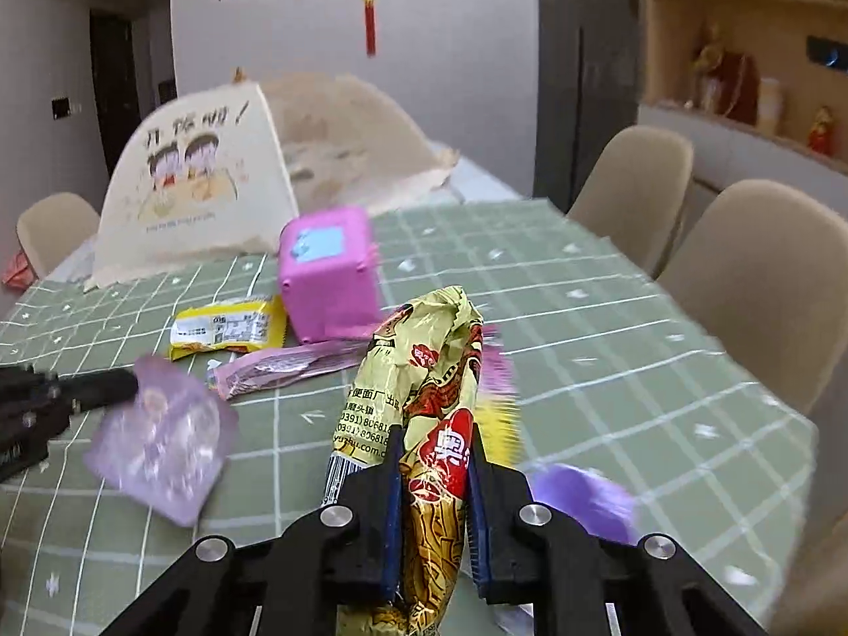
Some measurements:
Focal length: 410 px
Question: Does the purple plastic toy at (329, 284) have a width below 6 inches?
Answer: Yes

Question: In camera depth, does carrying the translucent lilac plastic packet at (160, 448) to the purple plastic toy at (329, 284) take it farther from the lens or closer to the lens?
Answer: farther

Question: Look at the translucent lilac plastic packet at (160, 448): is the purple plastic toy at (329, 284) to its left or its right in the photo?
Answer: right

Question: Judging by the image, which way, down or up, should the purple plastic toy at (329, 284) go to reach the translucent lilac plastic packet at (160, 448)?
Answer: down

